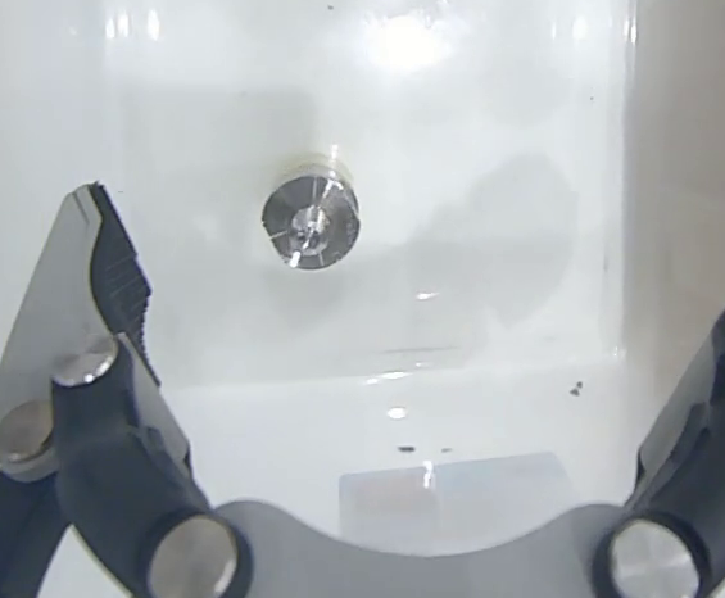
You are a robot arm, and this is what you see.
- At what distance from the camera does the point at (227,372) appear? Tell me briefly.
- About 8.8 inches from the camera.
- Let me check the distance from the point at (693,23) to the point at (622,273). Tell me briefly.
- Roughly 3.6 inches in a straight line.
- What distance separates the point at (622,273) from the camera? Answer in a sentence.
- I'd say 8.6 inches.
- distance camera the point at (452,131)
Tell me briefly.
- 7.8 inches.
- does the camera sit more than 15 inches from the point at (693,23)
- no
